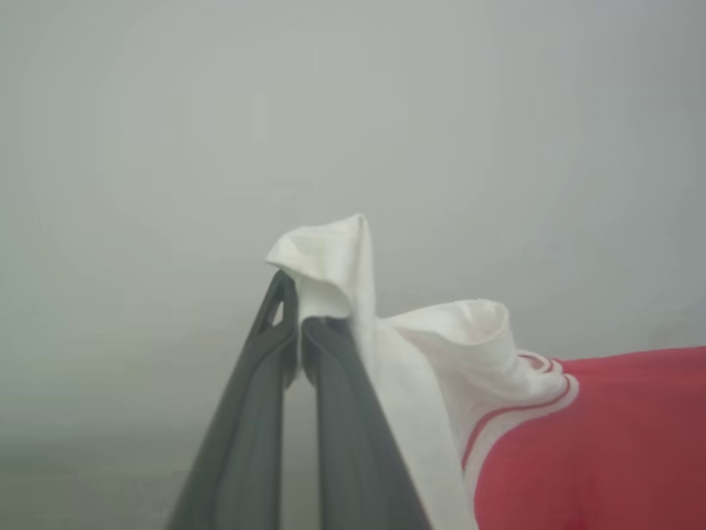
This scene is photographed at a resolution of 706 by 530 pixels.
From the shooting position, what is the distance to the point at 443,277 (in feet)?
1.59

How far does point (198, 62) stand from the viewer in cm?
32.8

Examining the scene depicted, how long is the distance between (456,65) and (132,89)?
333mm

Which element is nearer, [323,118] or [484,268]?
[323,118]

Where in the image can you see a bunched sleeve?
[343,272]

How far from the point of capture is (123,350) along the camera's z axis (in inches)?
15.95

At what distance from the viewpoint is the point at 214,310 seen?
1.376 ft

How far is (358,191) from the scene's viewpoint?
0.42m

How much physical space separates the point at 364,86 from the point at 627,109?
0.32 meters

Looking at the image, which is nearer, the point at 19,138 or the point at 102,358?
the point at 19,138

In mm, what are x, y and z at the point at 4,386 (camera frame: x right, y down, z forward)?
(-412, 146, 380)

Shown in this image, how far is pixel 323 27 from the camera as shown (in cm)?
34.6

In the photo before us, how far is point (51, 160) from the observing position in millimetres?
326

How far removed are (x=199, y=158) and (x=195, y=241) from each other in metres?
0.09

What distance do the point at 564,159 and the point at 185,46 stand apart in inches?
17.32

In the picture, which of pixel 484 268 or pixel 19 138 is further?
pixel 484 268

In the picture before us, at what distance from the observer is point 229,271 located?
0.41 m

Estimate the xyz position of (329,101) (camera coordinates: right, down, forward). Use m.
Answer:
(-0.025, -0.171, 0.373)
